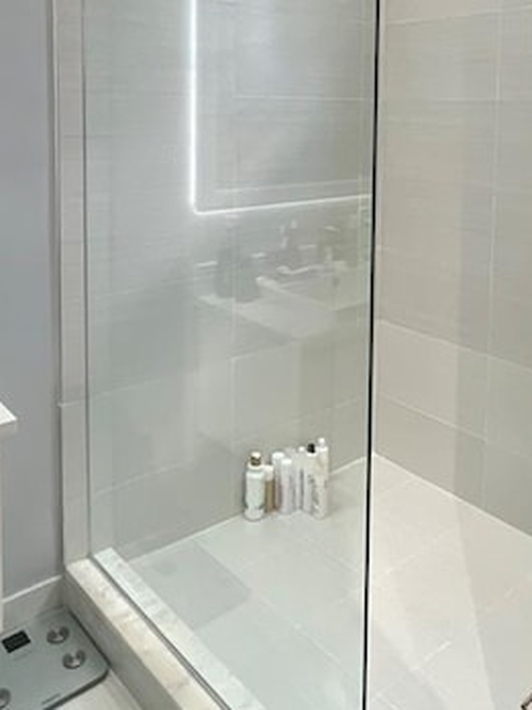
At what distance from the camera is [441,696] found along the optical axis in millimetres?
2008

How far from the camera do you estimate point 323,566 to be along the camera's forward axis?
2.05 meters

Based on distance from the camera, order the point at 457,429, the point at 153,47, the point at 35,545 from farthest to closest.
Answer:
the point at 457,429 → the point at 35,545 → the point at 153,47

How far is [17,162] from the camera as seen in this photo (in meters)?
1.88

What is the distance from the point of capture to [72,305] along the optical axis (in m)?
2.09

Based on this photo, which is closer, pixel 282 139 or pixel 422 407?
pixel 282 139

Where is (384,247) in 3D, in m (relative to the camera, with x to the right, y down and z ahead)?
(0.45, -0.43, 2.78)

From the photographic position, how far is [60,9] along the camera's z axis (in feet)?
5.92

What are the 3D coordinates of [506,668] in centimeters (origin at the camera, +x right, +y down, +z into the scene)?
(61, 74, 209)

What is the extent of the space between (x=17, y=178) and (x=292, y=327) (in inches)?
33.9

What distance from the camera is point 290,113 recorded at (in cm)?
189

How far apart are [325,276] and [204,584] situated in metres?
0.89

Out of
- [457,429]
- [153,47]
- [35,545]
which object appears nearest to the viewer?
[153,47]

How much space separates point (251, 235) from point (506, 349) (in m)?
0.96

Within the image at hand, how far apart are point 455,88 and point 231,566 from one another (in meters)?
1.63

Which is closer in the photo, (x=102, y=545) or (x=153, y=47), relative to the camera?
(x=153, y=47)

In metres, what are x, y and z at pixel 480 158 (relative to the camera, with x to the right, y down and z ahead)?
(0.71, -0.66, 2.33)

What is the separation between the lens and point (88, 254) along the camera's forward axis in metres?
2.06

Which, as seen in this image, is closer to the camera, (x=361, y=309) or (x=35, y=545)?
(x=361, y=309)

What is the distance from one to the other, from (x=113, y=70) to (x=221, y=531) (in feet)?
4.49

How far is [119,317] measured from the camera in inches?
83.9

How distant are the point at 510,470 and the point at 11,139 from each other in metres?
1.86

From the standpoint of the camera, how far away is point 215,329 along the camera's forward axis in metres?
2.18
